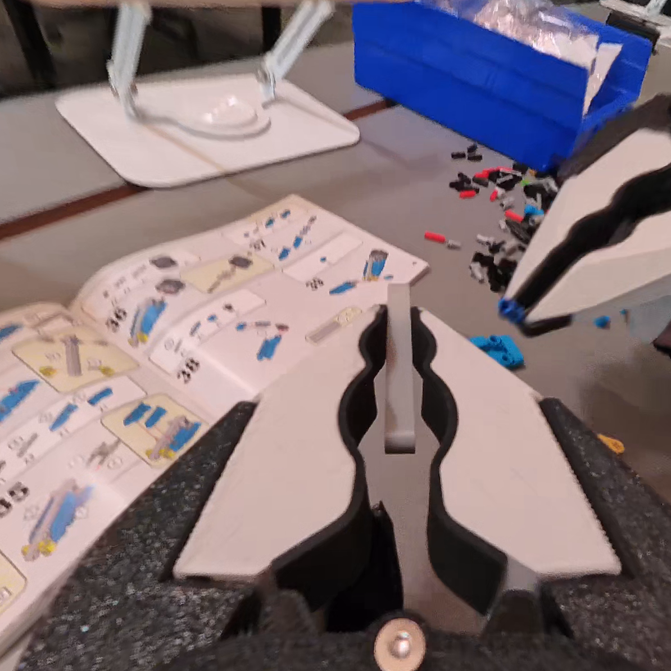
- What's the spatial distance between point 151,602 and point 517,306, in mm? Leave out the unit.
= 121
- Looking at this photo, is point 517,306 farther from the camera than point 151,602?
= yes
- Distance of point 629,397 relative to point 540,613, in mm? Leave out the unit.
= 253
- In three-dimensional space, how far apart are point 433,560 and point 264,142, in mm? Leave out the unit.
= 416
